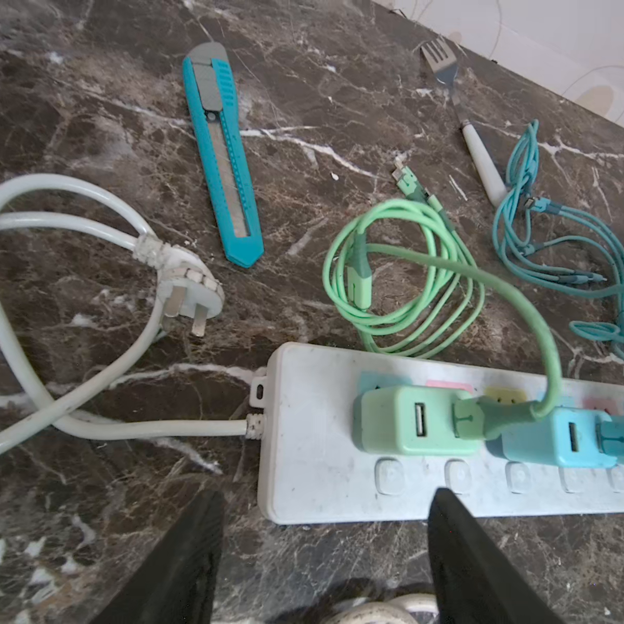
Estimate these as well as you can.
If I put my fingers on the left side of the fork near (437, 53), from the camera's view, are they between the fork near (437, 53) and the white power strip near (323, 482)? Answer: yes
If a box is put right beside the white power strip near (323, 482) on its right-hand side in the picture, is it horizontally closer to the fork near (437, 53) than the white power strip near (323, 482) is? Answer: yes
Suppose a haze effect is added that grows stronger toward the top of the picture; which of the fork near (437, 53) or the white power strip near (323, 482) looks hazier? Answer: the fork
